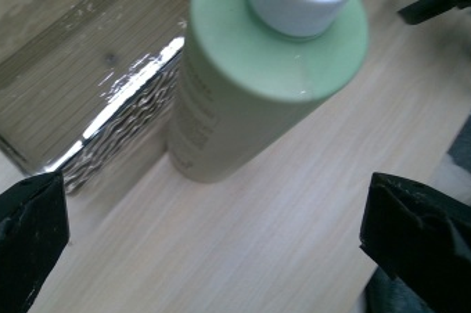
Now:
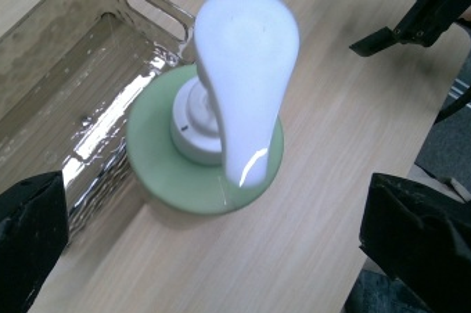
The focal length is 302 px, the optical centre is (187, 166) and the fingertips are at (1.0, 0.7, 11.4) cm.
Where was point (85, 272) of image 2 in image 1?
[96, 215]
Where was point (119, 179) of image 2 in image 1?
[144, 119]
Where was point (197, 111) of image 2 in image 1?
out of view
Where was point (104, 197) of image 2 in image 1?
[126, 136]
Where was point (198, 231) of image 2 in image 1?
[221, 187]
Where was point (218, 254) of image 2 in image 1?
[240, 212]
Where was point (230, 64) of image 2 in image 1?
out of view
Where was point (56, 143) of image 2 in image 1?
[78, 78]
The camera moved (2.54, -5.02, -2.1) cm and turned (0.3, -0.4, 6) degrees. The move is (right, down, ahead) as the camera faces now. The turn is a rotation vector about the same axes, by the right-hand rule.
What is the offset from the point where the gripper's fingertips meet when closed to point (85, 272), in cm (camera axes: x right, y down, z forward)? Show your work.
Same point in image 1: (96, 215)
Lens distortion: small
Without the rotation = (96, 215) rotated by (-0.3, 0.4, -6) degrees = (104, 226)
Shift in y = 226 - 272 = -46 px
Pixels from centre = 226 - 166 = 60 px
Depth = (focal length * move down - pixels from centre * move ahead) / shift = (302 * (-5.02) - 60 * (-2.1)) / (-46) = (-1516.04 - (-126)) / (-46) = -1390.04 / (-46) = 30.2 cm
Right of the camera = (x - centre x) * depth / focal length = (85 - 187) * 30.2 / 302 = -10.2 cm
Down from the camera = (y - centre y) * depth / focal length = (272 - 166) * 30.2 / 302 = 10.6 cm
Offset = (right, down, depth) - fingertips = (-10.2, 10.6, 30.2) - (1.0, 0.7, 11.4) = (-11.2, 9.9, 18.8) cm
Would the fingertips close on that exact spot? no
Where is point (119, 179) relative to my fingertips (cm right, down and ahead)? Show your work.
Same point in image 1: (144, 119)
Lens distortion: small
Without the rotation = (144, 119) rotated by (-0.3, 0.4, -6) degrees = (142, 125)
Shift in y = 125 - 179 = -54 px
Pixels from centre = 125 - 166 = -41 px
Depth = (focal length * move down - pixels from centre * move ahead) / shift = (302 * (-5.02) - (-41) * (-2.1)) / (-54) = (-1516.04 - 86.1) / (-54) = -1602.14 / (-54) = 29.7 cm
Right of the camera = (x - centre x) * depth / focal length = (119 - 187) * 29.7 / 302 = -6.7 cm
Down from the camera = (y - centre y) * depth / focal length = (179 - 166) * 29.7 / 302 = 1.3 cm
Offset = (right, down, depth) - fingertips = (-6.7, 1.3, 29.7) - (1.0, 0.7, 11.4) = (-7.7, 0.6, 18.3) cm
Would the fingertips close on that exact spot? no
